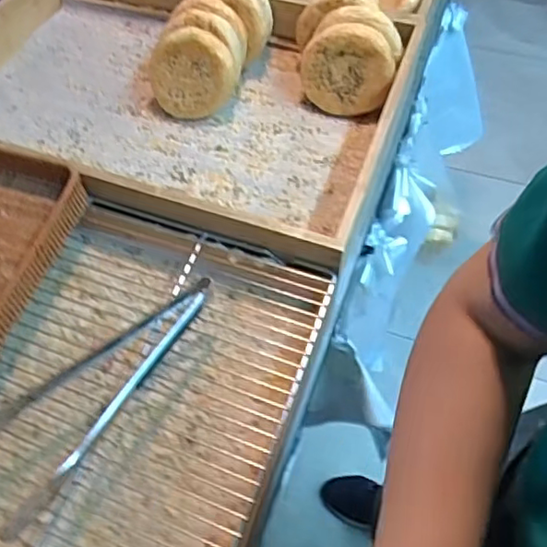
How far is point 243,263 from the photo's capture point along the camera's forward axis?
2.130 ft

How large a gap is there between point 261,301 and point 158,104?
370 millimetres

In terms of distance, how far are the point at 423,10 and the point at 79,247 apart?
1.802ft

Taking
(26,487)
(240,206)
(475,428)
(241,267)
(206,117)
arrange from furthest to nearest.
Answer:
(206,117), (240,206), (241,267), (26,487), (475,428)

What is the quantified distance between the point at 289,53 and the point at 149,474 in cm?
63.8

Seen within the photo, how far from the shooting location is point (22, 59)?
914mm

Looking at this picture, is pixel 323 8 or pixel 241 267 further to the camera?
pixel 323 8

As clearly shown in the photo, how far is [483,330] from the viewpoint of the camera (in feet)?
1.23

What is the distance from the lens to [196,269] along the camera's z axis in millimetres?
644

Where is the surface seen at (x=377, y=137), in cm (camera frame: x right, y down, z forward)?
(11.8, -15.5, 69.0)

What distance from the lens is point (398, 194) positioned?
2.834 feet

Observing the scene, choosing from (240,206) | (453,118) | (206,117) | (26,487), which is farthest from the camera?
(453,118)

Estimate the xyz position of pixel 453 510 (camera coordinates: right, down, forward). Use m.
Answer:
(0.097, 0.129, 0.350)

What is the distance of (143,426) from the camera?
60.0 cm

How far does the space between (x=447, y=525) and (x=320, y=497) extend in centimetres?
106.3

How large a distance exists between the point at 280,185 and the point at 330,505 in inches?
33.24

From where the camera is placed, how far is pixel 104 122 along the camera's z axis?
0.84 m

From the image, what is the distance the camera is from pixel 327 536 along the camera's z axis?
1.31 meters

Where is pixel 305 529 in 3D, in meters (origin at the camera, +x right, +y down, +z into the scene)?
(0.064, 0.533, 1.315)

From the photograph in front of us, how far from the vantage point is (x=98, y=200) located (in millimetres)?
699

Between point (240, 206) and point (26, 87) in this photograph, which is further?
point (26, 87)

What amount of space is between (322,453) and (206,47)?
3.090ft
